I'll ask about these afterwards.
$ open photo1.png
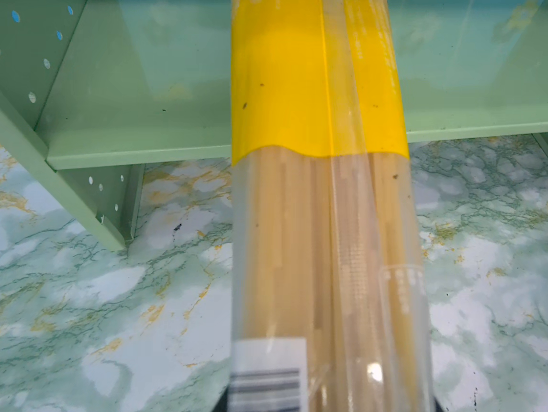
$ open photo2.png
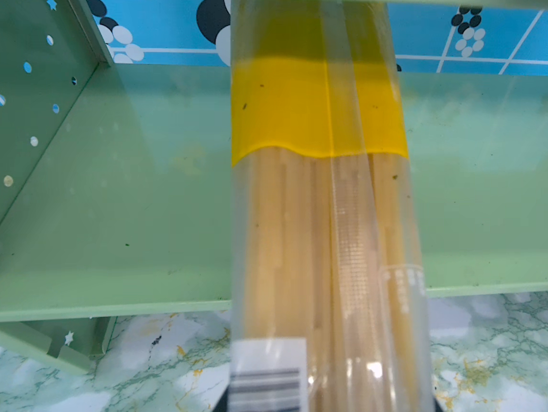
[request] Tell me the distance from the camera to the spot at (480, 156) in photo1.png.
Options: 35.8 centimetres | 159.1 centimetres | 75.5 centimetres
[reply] 35.8 centimetres
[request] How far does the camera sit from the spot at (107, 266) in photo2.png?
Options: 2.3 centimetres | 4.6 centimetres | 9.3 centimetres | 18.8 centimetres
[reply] 18.8 centimetres
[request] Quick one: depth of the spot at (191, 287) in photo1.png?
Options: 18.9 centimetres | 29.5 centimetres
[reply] 29.5 centimetres
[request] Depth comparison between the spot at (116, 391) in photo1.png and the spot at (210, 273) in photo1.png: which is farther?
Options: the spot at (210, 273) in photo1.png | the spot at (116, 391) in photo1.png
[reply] the spot at (210, 273) in photo1.png
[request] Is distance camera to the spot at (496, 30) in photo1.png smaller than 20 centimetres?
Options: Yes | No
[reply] No
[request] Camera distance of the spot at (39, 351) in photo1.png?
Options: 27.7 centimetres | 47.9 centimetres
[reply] 27.7 centimetres
